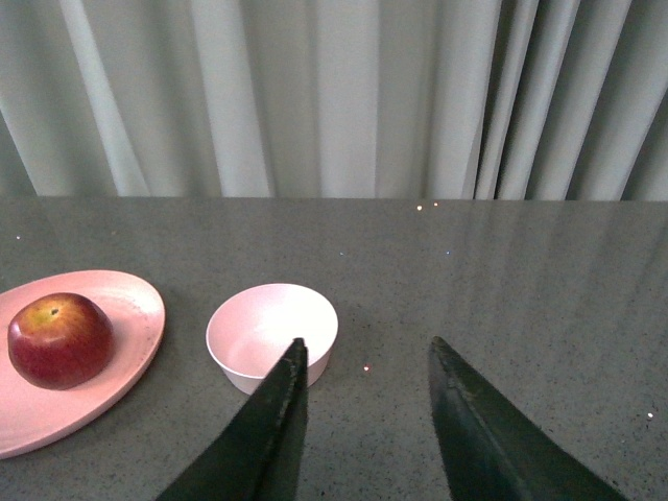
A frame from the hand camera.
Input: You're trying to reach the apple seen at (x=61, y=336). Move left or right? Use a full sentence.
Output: To reach the apple seen at (x=61, y=336), the hand has to go left.
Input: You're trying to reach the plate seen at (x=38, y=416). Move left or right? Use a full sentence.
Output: To reach the plate seen at (x=38, y=416), the hand has to go left.
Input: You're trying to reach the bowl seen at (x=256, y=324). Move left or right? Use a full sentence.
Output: To reach the bowl seen at (x=256, y=324), the hand has to go left.
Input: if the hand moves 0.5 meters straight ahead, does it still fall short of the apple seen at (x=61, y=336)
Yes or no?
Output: No.
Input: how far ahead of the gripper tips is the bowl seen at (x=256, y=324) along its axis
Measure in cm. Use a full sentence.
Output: Moving straight along its axis, the tool tip reaches the level of the bowl seen at (x=256, y=324) after 26.7 centimeters.
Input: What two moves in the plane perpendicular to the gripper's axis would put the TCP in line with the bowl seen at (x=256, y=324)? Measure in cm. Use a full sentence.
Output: To center the bowl seen at (x=256, y=324) on the tool axis, the gripper moves 9.1 centimeters to the left and 21.2 centimeters down.
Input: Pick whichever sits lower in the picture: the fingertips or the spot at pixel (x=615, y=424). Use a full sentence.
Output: The spot at pixel (x=615, y=424) is lower in the picture.
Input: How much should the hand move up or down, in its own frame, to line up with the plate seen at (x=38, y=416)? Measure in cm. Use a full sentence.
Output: The TCP, moving up or down in the end effector's frame to center on the plate seen at (x=38, y=416), needs to go 22.5 centimeters down.
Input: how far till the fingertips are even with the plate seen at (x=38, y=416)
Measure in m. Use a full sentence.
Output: The remaining forward travel before the fingers are even with the plate seen at (x=38, y=416) is 0.158 meters.
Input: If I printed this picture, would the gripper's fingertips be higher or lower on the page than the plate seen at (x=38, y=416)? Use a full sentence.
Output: In the picture, the gripper's fingertips appear higher than the plate seen at (x=38, y=416).
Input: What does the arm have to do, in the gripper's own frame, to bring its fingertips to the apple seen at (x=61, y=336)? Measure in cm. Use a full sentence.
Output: Using the gripper's own axes, the move from the fingertips to the apple seen at (x=61, y=336) is 24.5 centimeters to the left, 16.9 centimeters down and 19.6 centimeters forward.
